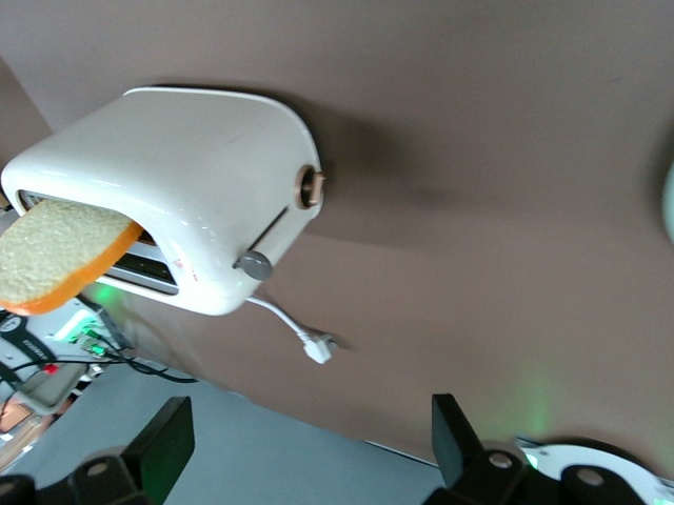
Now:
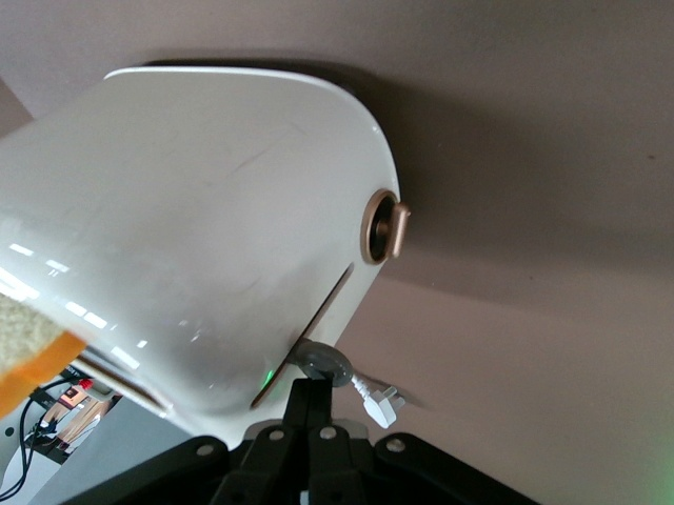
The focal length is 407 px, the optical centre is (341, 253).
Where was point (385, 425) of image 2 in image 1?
[322, 361]
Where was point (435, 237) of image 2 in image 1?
[345, 201]
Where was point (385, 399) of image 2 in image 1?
[322, 341]
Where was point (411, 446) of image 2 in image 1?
on the gripper
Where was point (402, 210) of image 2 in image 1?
[319, 176]
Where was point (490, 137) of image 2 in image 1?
[368, 135]
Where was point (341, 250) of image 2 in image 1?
[283, 194]
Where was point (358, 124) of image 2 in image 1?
[293, 125]
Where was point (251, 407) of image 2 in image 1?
[232, 266]
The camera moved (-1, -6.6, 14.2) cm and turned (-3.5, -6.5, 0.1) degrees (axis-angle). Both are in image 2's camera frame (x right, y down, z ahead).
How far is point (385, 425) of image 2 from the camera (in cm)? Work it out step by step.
Match in image 1: (322, 361)
Lens distortion: small
With the camera's turn undone = (322, 361) rotated by (3.5, 6.5, -0.1) degrees = (368, 335)
Parallax in y = 335 - 425 = -90 px
Pixels from centre = 335 - 253 = 82 px
Depth = (focal length · move down - pixels from centre · move ahead) / parallax = (407 · (-6.6) - 82 · 14.2) / (-90) = (-2686.2 - 1164.4) / (-90) = -3850.6 / (-90) = 42.8 cm
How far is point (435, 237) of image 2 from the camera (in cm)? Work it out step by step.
Match in image 1: (345, 201)
Lens distortion: small
With the camera's turn undone = (345, 201) rotated by (3.5, 6.5, -0.1) degrees = (392, 175)
Parallax in y = 175 - 237 = -62 px
Pixels from centre = 175 - 253 = -78 px
Depth = (focal length · move down - pixels from centre · move ahead) / parallax = (407 · (-6.6) - (-78) · 14.2) / (-62) = (-2686.2 - (-1107.6)) / (-62) = -1578.6 / (-62) = 25.5 cm
